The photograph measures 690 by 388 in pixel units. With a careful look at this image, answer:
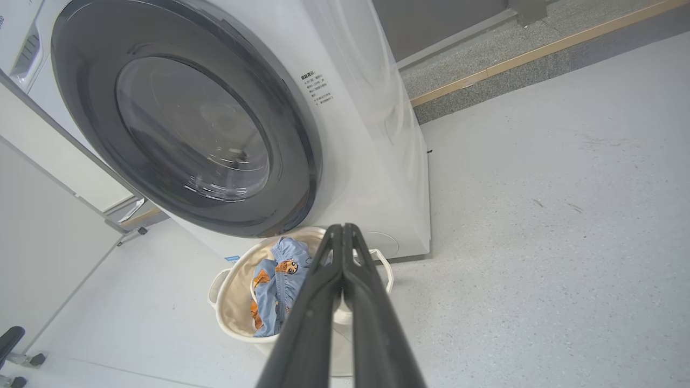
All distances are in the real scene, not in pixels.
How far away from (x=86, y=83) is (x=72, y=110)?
0.274 ft

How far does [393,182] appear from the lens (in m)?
0.479

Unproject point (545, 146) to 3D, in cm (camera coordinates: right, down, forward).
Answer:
(53.7, -12.1, 68.2)

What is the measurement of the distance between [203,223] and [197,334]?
47.3 cm

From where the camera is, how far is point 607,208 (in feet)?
1.626

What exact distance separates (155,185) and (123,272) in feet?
4.932

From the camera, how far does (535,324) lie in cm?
42.7

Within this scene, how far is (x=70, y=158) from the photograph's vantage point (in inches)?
75.15

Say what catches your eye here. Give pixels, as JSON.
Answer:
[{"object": "plain partition panel", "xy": [38, 227]}]

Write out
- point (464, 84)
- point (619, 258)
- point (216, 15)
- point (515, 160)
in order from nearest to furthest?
point (216, 15), point (619, 258), point (515, 160), point (464, 84)

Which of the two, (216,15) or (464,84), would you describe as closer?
(216,15)

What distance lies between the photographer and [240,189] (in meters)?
0.578

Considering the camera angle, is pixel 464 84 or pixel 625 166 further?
pixel 464 84

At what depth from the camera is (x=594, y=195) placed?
0.527 metres

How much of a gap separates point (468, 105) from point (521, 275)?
0.704 meters

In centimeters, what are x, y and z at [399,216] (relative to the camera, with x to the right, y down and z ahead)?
(11.5, 4.7, 53.2)

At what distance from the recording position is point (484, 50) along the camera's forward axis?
3.225ft

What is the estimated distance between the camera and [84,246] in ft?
5.918
